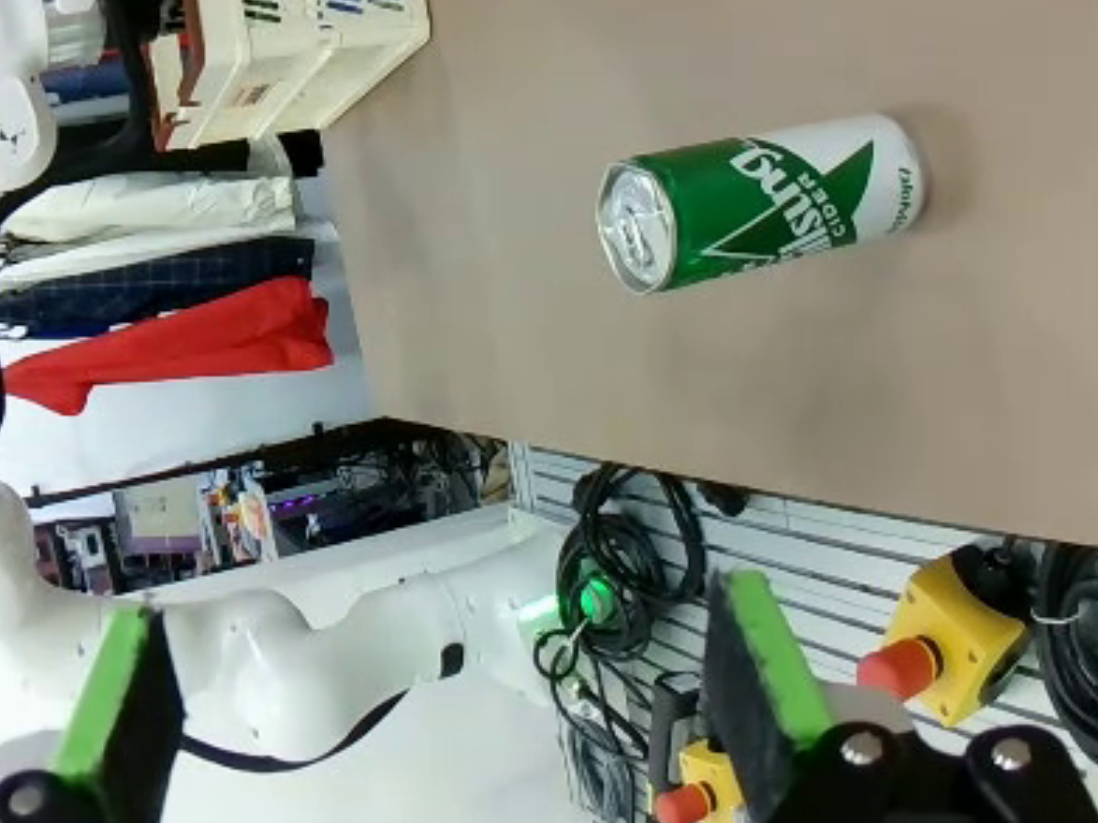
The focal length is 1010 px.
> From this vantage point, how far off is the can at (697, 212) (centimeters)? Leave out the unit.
34.7
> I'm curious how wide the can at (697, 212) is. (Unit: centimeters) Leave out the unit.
4.6
